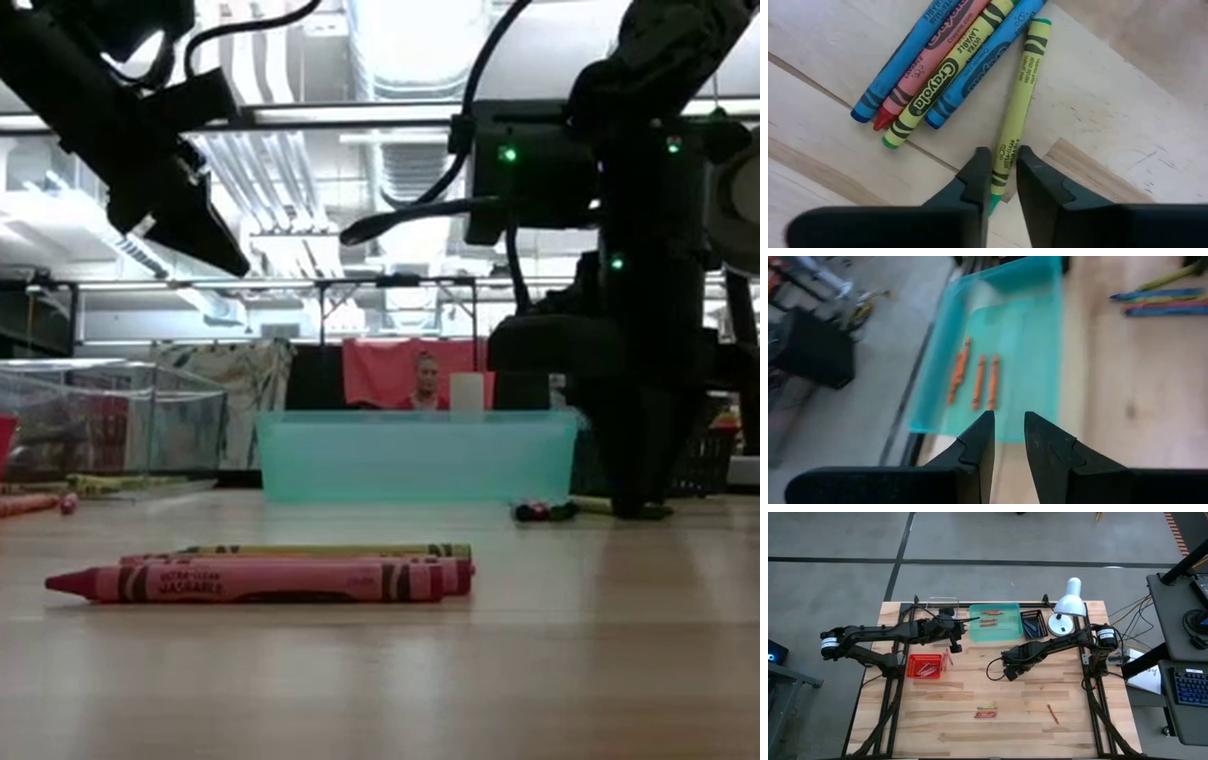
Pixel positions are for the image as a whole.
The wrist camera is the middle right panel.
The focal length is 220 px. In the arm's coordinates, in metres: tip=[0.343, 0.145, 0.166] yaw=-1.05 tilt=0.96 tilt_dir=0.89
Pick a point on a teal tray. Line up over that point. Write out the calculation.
Teal tray: pixel (1029, 338)
Where the gripper would land: (1072, 468)
Gap right in the image ≈ -0.027 m
Gap up in the image ≈ 0.185 m
Image right, in the arm's axes = (cos(yaw), sin(yaw)) = (cos(-1.05), sin(-1.05)) = (0.498, -0.867)
Image up, in the arm's axes = (-sin(yaw), cos(yaw)) = (0.867, 0.498)
Move = gap right × image right + gap up × image up = -0.027 × (0.498, -0.867) + 0.185 × (0.867, 0.498) = (0.147, 0.116) m
New position = tip + move = (0.343, 0.145) + (0.147, 0.116) = (0.490, 0.261) m
Length of the move = √(0.147² + 0.116²) = 0.187 m
Already lined up (within 0.02 m)? 0.187 ≥ 0.02, so no
